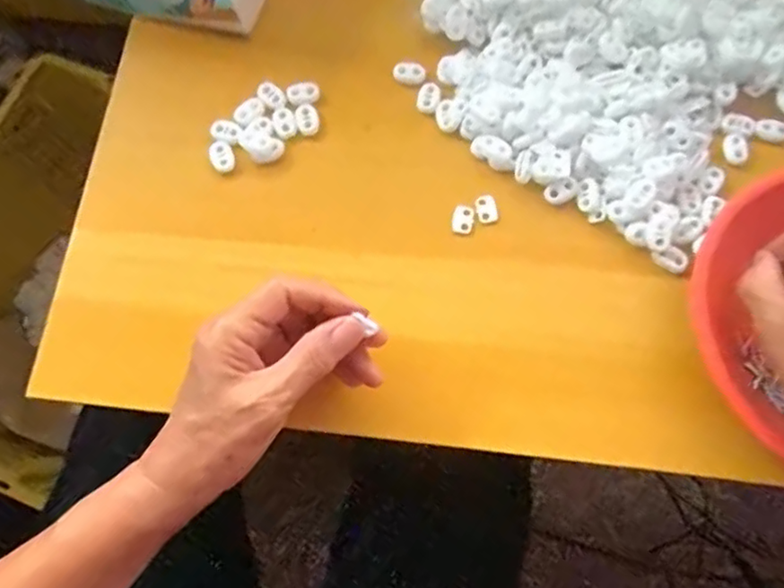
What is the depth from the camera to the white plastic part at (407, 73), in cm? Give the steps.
Edges: (392, 73), (426, 73)
Actual span across the line of sight: about 2.4 cm
Span in the image = 426 - 392 = 34 px
Focal length: about 620 px
Depth = focal length * actual span / span in the image = 620 * 2.4 / 34 = 43.8 cm
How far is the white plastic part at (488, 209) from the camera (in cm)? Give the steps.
Edges: (486, 194), (486, 224)
Actual span across the line of sight: about 1.9 cm
Span in the image = 224 - 194 = 30 px
Depth = focal length * actual span / span in the image = 620 * 1.9 / 30 = 39.3 cm
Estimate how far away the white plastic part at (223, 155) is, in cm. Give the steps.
Edges: (221, 140), (221, 174)
Actual span across the line of sight: about 2.2 cm
Span in the image = 174 - 140 = 34 px
Depth = focal length * actual span / span in the image = 620 * 2.2 / 34 = 40.1 cm
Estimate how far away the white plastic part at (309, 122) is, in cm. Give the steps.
Edges: (307, 103), (307, 136)
Actual span across the line of sight: about 2.2 cm
Span in the image = 136 - 103 = 33 px
Depth = focal length * actual span / span in the image = 620 * 2.2 / 33 = 41.3 cm
